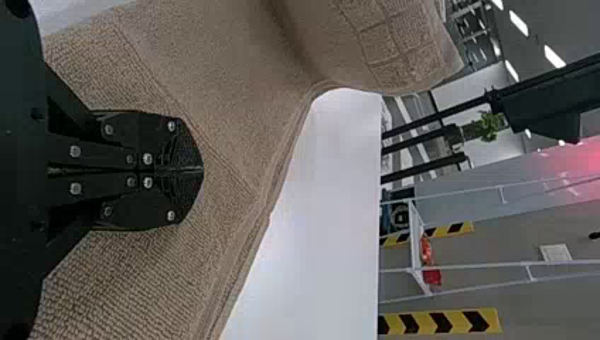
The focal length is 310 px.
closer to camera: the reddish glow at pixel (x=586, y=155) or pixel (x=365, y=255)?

pixel (x=365, y=255)

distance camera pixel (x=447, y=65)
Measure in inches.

9.4 inches

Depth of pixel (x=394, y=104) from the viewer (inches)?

211.4 inches

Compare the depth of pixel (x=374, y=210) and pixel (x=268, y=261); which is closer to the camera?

pixel (x=268, y=261)

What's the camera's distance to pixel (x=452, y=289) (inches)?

74.2 inches

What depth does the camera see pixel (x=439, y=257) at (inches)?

82.9 inches

